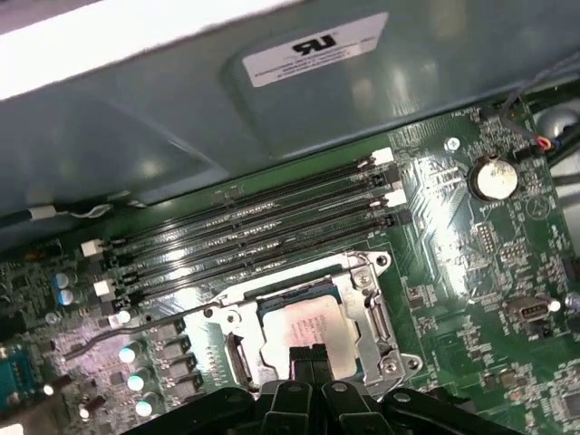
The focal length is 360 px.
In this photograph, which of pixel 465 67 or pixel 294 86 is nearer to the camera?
pixel 294 86

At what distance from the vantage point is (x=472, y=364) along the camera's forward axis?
0.18 metres

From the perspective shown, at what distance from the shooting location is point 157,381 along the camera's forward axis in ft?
0.62

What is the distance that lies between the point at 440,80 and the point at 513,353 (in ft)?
0.47

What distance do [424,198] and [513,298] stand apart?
69 millimetres

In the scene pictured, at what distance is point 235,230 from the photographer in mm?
187

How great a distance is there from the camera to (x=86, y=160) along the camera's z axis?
0.341ft

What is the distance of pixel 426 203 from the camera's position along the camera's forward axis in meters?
0.18

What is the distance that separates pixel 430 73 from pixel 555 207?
0.12 m

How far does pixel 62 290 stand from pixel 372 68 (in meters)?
0.18

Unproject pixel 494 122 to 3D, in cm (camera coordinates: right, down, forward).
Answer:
(10.6, -5.1, 18.3)

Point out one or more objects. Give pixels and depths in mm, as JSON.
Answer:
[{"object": "thin lever", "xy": [137, 329], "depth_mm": 190}, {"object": "cpu cover", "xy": [367, 294], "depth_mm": 181}]

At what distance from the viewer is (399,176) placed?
0.17m

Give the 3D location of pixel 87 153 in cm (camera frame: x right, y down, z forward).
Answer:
(-5.5, -1.9, 9.8)

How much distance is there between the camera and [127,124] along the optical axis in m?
0.09

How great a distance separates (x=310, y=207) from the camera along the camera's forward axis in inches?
7.28

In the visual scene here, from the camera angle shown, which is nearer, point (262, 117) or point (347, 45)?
point (347, 45)

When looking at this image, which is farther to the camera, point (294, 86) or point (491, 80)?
point (491, 80)
